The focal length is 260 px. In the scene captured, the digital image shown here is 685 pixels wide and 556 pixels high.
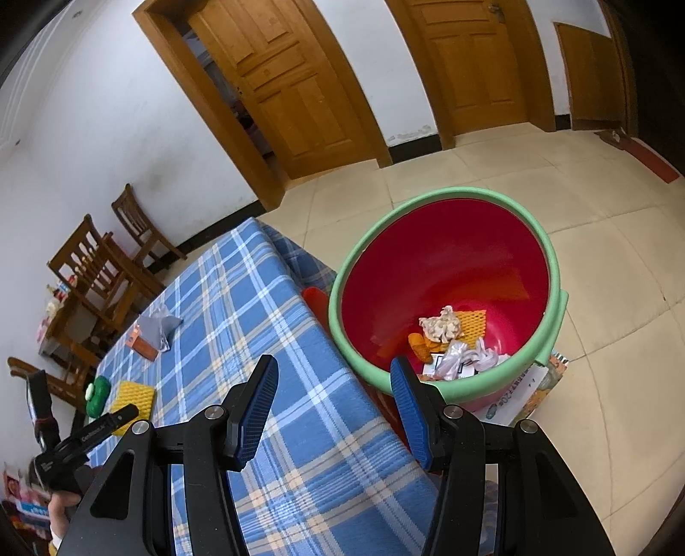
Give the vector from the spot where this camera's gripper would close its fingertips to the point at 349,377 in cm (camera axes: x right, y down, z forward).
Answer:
(0.8, 2.5, 5.7)

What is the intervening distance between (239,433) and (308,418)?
4.75 inches

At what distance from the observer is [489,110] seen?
4.392 feet

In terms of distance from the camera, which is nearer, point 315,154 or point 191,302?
point 191,302

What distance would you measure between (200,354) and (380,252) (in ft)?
0.86

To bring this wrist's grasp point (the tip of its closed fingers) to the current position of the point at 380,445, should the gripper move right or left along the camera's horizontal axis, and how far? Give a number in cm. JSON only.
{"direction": "right", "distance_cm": 2.6}

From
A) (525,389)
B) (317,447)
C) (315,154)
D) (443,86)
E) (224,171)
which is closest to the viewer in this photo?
(317,447)

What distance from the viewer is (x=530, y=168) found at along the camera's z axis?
1.02 m

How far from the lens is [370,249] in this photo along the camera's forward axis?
0.33 m

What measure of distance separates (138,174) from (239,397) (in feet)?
7.77

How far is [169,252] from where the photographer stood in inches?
85.34

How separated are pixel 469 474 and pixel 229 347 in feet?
0.86

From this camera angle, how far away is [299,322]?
0.798 feet

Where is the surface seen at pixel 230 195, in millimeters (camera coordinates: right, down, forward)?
(-804, -738, 1797)

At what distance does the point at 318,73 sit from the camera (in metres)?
1.28

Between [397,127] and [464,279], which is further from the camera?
[397,127]

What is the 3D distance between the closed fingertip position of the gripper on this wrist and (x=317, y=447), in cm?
7.7

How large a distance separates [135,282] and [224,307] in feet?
4.85

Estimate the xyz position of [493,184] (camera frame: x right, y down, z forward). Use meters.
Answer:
(0.774, -0.532, 1.062)

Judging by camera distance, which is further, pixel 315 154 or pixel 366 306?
pixel 315 154

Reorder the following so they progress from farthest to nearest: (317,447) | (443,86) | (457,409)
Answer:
(443,86) → (317,447) → (457,409)

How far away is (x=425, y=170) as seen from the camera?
4.517ft

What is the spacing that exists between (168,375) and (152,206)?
2204mm

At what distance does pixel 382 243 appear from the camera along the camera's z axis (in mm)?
340

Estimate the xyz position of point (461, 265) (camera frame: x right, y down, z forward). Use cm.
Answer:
(19.1, -4.1, 37.4)

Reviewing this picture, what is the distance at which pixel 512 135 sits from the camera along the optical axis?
4.200 ft

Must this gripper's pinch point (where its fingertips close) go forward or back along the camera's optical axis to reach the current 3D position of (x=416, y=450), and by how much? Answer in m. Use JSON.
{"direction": "back", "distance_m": 0.058}
